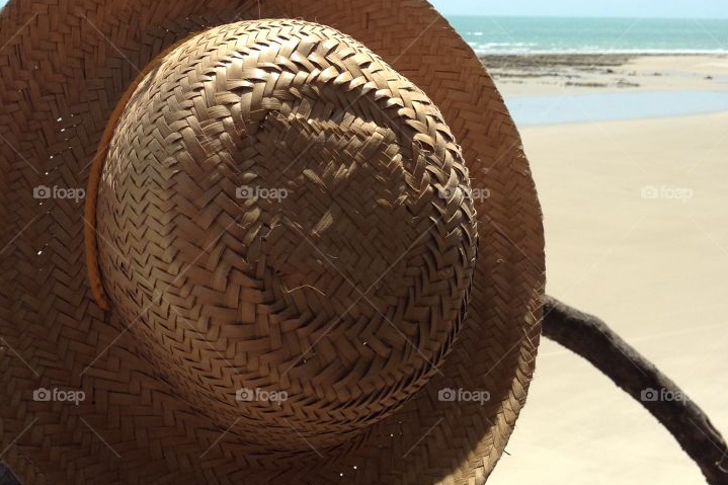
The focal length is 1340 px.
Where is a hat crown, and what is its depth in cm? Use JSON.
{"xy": [287, 230], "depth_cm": 62.6}
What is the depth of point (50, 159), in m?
0.721
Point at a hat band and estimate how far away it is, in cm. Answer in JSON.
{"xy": [97, 173], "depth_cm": 68.5}
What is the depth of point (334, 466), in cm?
71.5
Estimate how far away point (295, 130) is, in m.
0.637
